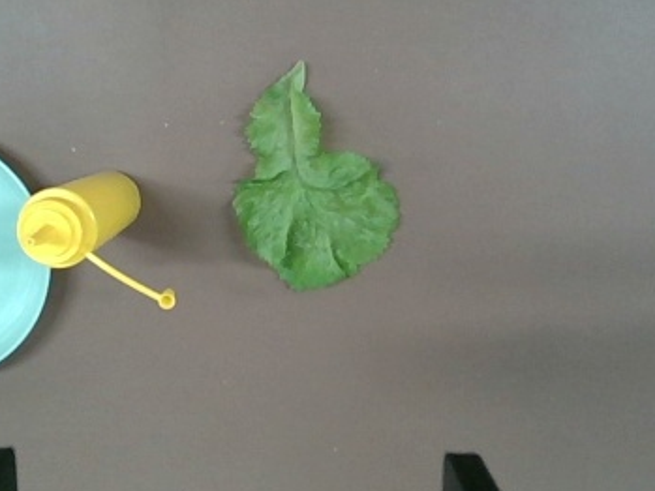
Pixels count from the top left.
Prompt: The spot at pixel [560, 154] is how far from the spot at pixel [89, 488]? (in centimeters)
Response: It comes to 46.6 cm.

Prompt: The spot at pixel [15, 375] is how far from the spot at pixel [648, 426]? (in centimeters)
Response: It comes to 51.6 cm.

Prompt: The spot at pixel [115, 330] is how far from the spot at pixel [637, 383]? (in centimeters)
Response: It comes to 42.2 cm.

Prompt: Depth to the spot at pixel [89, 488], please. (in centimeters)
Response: Roughly 60.1 cm from the viewpoint.

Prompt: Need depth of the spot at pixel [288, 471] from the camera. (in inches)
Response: 23.9 in or so.

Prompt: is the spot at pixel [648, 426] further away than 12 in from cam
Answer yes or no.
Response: Yes

